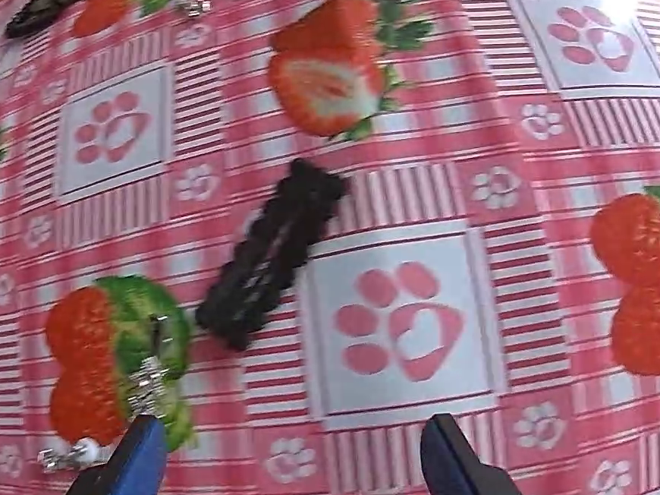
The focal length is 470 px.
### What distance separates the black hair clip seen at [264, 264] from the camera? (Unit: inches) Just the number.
7.3

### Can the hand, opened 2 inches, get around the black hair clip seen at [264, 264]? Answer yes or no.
yes

